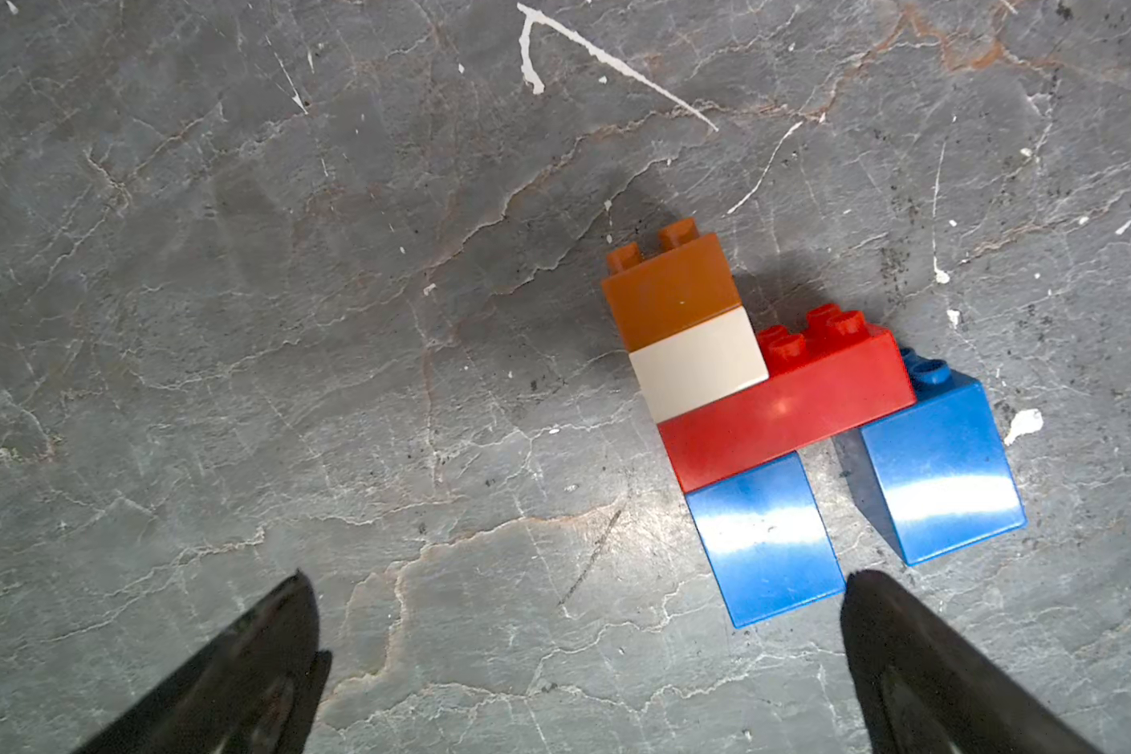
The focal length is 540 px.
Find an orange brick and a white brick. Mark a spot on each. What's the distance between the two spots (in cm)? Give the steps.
Orange brick: pixel (671, 290), depth: about 13.6 cm
White brick: pixel (697, 364), depth: about 13.8 cm
Gap across the image: about 1.9 cm
Depth gap = 13.8 - 13.6 = 0.2 cm
Distance = sqrt(gap across the image^2 + depth gap^2) = sqrt(1.9^2 + 0.2^2) = 1.9 cm
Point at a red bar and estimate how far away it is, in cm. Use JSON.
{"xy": [788, 408], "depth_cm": 13.7}
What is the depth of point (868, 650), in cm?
9.1
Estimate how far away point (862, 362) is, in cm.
13.5
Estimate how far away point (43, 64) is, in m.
0.174
